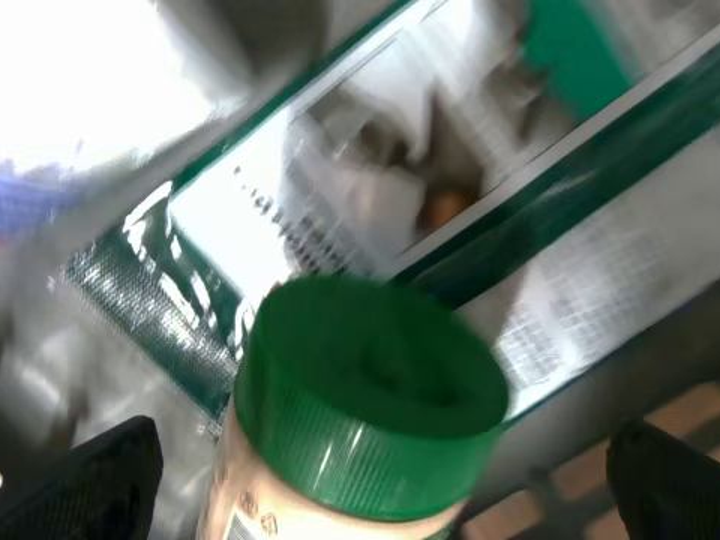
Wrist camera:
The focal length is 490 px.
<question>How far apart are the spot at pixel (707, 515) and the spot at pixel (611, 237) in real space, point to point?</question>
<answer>I'd say 0.101 m.</answer>
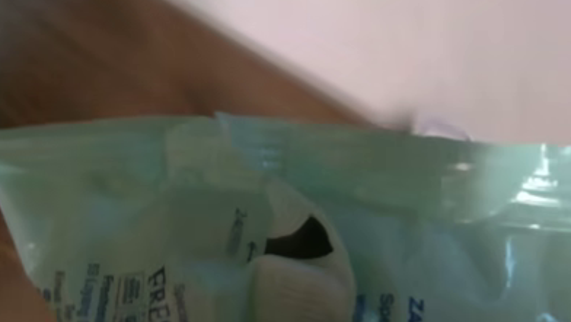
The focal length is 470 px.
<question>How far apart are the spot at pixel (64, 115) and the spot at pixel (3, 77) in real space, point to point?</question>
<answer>I'd say 0.065 m.</answer>
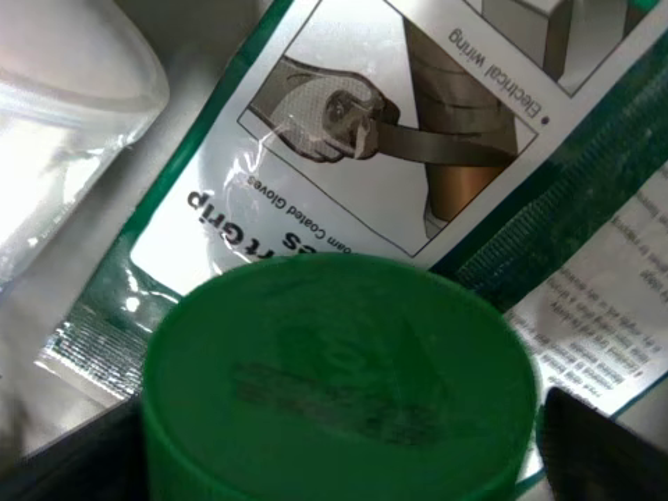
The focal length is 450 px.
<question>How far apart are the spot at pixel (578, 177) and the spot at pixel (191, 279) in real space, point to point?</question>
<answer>I'd say 0.094 m.</answer>
